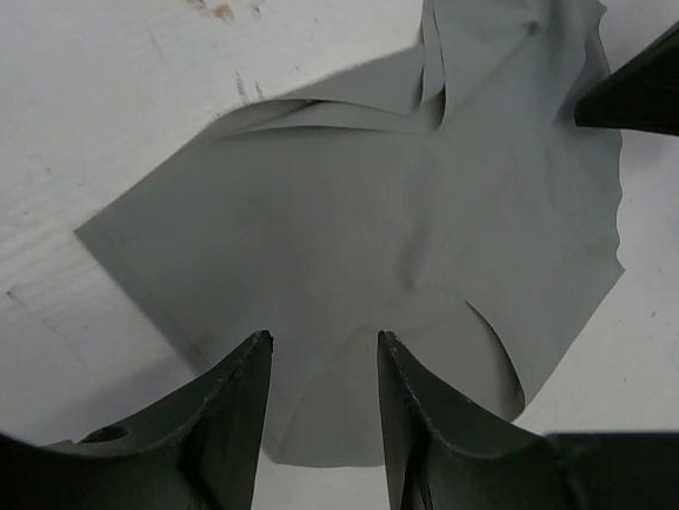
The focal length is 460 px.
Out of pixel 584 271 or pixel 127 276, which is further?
pixel 584 271

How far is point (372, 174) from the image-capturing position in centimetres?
22.7

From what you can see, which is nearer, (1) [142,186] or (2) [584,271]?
(1) [142,186]

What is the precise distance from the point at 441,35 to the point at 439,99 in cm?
3.3

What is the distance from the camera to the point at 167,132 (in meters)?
0.19

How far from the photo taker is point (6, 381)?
17.3cm

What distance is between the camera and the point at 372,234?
0.745ft

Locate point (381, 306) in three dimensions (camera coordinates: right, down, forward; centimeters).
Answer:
(2.1, 2.6, 22.9)

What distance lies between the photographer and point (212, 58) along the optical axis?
0.651 feet

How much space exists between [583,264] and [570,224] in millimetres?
27

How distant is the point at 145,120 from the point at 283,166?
0.195ft

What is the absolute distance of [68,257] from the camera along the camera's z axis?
18.0cm

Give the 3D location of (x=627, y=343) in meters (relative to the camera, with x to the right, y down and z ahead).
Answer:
(0.192, 0.059, 0.296)

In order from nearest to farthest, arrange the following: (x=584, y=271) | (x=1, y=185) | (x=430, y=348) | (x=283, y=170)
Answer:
1. (x=1, y=185)
2. (x=283, y=170)
3. (x=430, y=348)
4. (x=584, y=271)

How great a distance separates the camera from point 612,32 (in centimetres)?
28.5

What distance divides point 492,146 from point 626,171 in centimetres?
11.0

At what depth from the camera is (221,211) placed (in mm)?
201

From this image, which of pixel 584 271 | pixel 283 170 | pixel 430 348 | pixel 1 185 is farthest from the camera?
pixel 584 271

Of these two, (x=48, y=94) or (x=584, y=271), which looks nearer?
(x=48, y=94)

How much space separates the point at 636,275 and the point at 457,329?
0.15 metres

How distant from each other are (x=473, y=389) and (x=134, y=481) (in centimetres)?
22.9

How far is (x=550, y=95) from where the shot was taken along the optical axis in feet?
0.88

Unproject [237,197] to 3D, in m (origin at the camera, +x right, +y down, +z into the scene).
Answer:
(-0.045, -0.025, 0.203)
